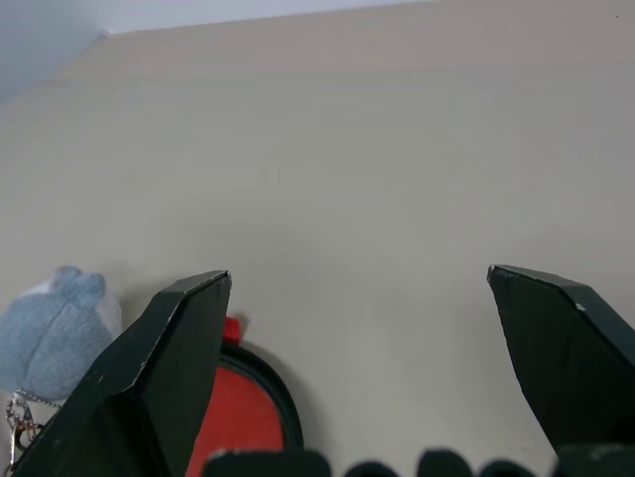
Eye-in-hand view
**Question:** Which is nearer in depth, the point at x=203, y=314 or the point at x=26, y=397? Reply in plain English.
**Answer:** Between the point at x=26, y=397 and the point at x=203, y=314, the nearer to the camera turns out to be the point at x=203, y=314.

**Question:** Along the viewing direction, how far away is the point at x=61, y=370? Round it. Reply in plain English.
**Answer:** Measured from the camera, the point at x=61, y=370 is 0.21 meters away.

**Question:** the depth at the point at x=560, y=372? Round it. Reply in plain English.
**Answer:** The point at x=560, y=372 lies at roughly 0.07 meters from the camera.

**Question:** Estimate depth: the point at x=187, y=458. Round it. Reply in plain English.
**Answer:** The point at x=187, y=458 lies at roughly 0.07 meters from the camera.

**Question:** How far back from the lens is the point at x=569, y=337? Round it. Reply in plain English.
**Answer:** The point at x=569, y=337 has a depth from the camera of 0.07 meters.

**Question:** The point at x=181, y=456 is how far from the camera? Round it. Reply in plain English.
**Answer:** Seen from the camera, the point at x=181, y=456 lies at a depth of 0.07 meters.

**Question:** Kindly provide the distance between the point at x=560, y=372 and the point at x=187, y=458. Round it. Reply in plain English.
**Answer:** Going straight from the point at x=560, y=372 to the point at x=187, y=458 covers 0.07 meters.

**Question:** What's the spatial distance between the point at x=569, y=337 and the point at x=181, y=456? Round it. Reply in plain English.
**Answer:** The 3D distance between the point at x=569, y=337 and the point at x=181, y=456 comes to 0.07 meters.

